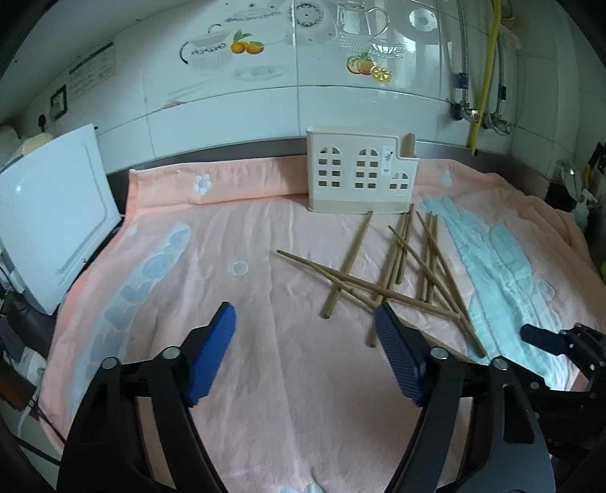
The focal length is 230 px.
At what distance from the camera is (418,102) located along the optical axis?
1.331 ft

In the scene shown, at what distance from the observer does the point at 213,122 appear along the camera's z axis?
0.403 m

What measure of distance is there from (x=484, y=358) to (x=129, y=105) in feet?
2.404

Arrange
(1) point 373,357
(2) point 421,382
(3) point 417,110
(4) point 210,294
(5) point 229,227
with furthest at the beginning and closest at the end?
1. (3) point 417,110
2. (5) point 229,227
3. (4) point 210,294
4. (1) point 373,357
5. (2) point 421,382

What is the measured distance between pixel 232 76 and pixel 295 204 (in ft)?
0.959

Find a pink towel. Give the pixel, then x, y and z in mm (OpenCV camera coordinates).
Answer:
(227, 266), at (-103, 27, 299)

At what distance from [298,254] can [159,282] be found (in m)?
0.200

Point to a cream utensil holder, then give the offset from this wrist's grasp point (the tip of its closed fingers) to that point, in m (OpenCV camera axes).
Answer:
[360,178], offset (0.091, -0.145, 0.237)

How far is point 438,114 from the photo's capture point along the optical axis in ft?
1.383

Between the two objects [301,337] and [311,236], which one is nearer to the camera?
[301,337]

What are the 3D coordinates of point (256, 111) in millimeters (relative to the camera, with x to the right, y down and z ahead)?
(-96, -266, 402)

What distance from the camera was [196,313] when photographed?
0.235 metres

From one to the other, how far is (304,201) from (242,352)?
311 millimetres

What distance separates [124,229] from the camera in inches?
15.18

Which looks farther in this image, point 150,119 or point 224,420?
point 150,119

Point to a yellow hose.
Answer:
(487,76)

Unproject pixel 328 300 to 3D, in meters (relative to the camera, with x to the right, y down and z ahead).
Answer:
(0.025, 0.060, 0.249)

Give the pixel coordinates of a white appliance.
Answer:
(49, 220)

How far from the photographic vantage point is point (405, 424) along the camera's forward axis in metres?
0.134

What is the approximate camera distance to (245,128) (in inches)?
16.57

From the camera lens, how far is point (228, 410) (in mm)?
151
